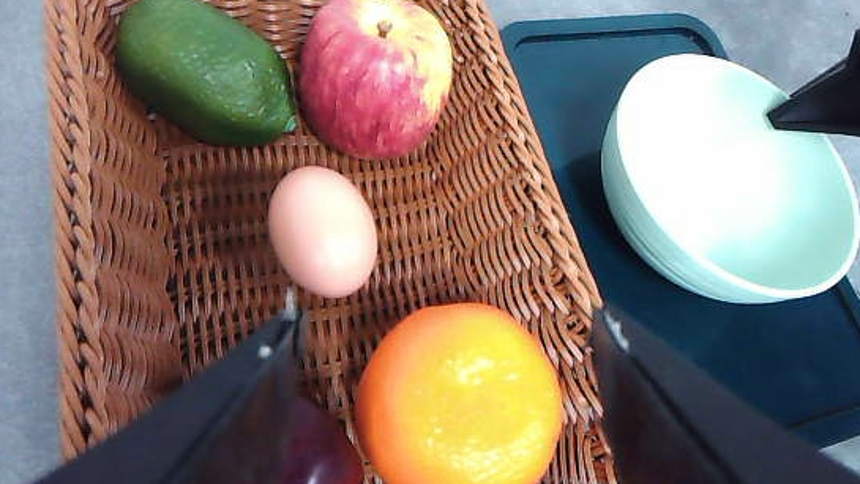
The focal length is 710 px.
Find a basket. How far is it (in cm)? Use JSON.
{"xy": [169, 275], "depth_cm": 30.7}
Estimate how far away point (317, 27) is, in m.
0.317
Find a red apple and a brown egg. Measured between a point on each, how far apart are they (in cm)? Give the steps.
Red apple: at (376, 55), depth ≈ 30.6 cm
Brown egg: at (324, 235), depth ≈ 29.4 cm
Difference across the image ≈ 7.8 cm
Depth difference = 30.6 − 29.4 = 1.2 cm
Distance = √(difference across the image² + depth difference²) = √(7.8² + 1.2²) = 7.9 cm
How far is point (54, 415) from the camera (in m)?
0.279
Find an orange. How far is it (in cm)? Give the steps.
Location: (459, 410)
Edges: (387, 483), (532, 338)
Span in the image = √((532 − 387)² + (483 − 338)²) = 205 px
Physical span ≈ 7.3 cm
Distance = focal length × physical span ÷ span in the image = 710 × 7.3 ÷ 205 = 25.3 cm
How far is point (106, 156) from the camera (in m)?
0.288
